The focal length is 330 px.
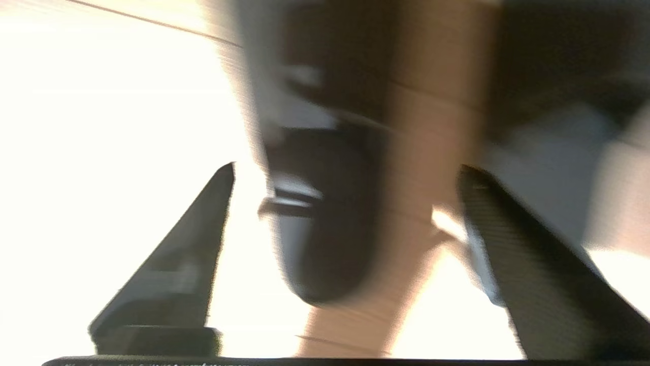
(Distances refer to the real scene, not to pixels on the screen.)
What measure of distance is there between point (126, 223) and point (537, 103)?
0.278m

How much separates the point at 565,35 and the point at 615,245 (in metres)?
0.141

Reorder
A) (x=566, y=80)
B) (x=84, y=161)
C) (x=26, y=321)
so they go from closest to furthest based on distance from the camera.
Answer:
1. (x=566, y=80)
2. (x=84, y=161)
3. (x=26, y=321)

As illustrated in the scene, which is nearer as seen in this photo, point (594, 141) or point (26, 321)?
point (594, 141)

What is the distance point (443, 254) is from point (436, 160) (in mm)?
66

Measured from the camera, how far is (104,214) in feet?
0.745

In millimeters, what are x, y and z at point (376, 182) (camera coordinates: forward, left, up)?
(202, -31, 1)

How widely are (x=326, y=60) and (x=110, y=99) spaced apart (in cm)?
14.0

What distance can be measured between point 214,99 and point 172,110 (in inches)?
1.12

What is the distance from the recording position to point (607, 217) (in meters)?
0.209

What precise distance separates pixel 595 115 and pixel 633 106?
0.021m

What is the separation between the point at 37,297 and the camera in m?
0.248

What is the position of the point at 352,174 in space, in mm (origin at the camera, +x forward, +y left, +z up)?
(200, -16, 6)

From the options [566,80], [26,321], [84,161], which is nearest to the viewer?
[566,80]

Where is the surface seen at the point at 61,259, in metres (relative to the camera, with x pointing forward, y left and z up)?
(0.238, 0.196, -0.056)

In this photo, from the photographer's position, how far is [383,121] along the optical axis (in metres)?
0.197

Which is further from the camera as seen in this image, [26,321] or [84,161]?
[26,321]

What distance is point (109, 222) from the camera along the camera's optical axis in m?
0.229

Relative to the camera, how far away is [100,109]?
8.21 inches

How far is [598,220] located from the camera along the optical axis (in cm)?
21.0

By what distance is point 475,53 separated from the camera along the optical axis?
0.607 feet

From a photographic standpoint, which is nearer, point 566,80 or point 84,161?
point 566,80

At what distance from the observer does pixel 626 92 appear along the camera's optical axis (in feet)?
0.612
